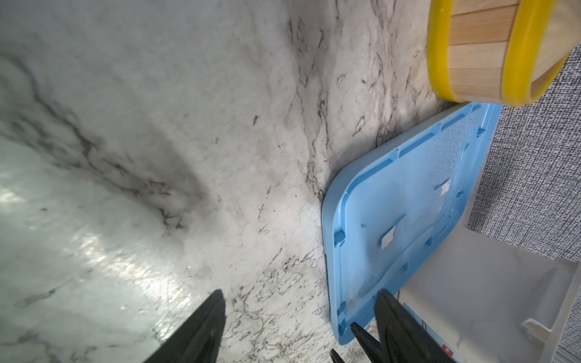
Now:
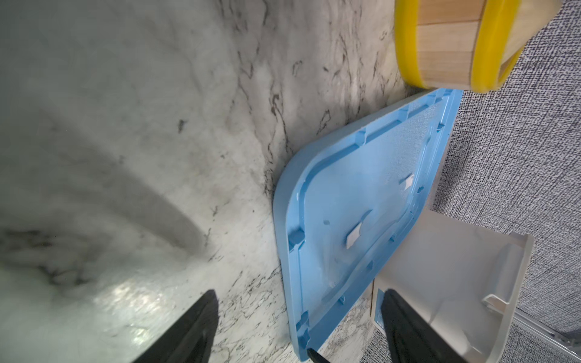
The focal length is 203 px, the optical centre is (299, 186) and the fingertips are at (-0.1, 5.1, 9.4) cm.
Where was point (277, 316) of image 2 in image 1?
[305, 302]
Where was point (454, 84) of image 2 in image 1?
[486, 97]
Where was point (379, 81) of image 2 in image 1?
[410, 93]
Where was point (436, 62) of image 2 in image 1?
[466, 77]
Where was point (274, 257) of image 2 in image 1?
[309, 242]
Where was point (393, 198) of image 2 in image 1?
[429, 203]
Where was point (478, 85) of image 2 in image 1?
[510, 99]
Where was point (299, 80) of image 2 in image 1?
[341, 89]
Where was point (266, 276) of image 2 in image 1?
[300, 259]
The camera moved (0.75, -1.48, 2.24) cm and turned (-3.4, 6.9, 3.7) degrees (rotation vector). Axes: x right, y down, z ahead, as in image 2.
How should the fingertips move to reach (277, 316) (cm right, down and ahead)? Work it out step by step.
Match in image 1: (305, 302)
Lens distortion: small
Without the rotation = (305, 302) rotated by (3.4, -6.9, -3.7) degrees = (288, 287)
Disparity in y = 287 − 316 = -29 px
Pixels from centre = 287 − 186 = 101 px
Depth = (focal length × move down − pixels from centre × move ahead) ÷ disparity = (203 × (-1.48) − 101 × 2.24) ÷ (-29) = (-300.44 − 226.24) ÷ (-29) = -526.68 ÷ (-29) = 18.2 cm
Right of the camera ≈ -2.0 cm
Down from the camera ≈ 11.0 cm
Offset = (right, down, depth) − fingertips = (-2.0, 11.0, 18.2) − (-0.1, 5.1, 9.4) = (-1.9, 5.9, 8.8) cm
If I closed now, would that point be between the fingertips? no
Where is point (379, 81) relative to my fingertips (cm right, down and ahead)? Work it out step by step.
Match in image 1: (410, 93)
Lens distortion: small
Without the rotation = (410, 93) rotated by (3.4, -6.9, -3.7) degrees = (376, 78)
Disparity in x = 376 − 379 = -3 px, too small to triangulate
Depth by eye ≈ 16.0 cm
Right of the camera ≈ 6.3 cm
Down from the camera ≈ -7.7 cm
Offset = (right, down, depth) − fingertips = (6.3, -7.7, 16.0) − (-0.1, 5.1, 9.4) = (6.4, -12.8, 6.6) cm
If I closed now, would that point be between the fingertips? no
